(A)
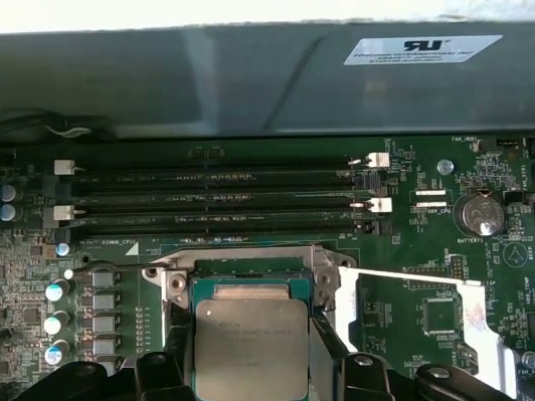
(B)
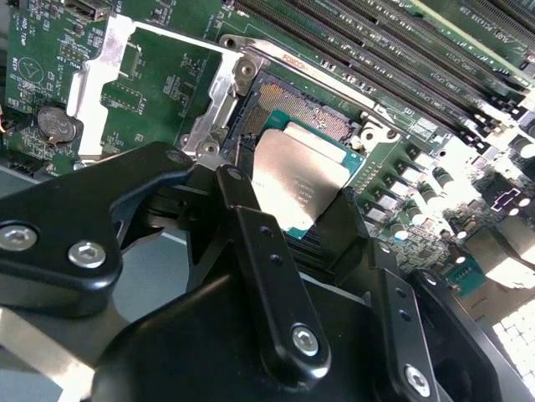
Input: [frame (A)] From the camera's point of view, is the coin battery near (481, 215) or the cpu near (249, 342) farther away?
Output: the coin battery
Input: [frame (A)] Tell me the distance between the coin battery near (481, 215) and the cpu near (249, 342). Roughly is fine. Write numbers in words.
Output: thirteen centimetres
